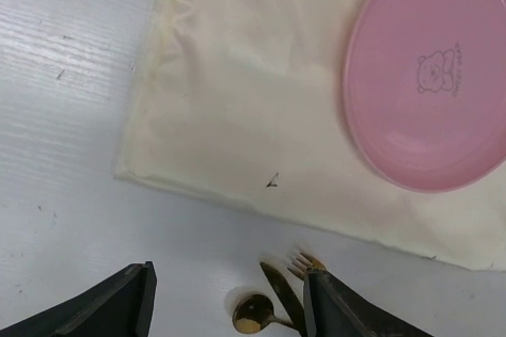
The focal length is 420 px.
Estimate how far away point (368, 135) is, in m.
0.35
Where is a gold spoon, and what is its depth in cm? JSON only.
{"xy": [254, 311], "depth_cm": 38.1}
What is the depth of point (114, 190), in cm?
32.7
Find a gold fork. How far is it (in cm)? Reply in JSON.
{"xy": [303, 262], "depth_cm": 39.0}
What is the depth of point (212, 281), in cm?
37.5
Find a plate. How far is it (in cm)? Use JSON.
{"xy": [451, 61], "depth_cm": 35.3}
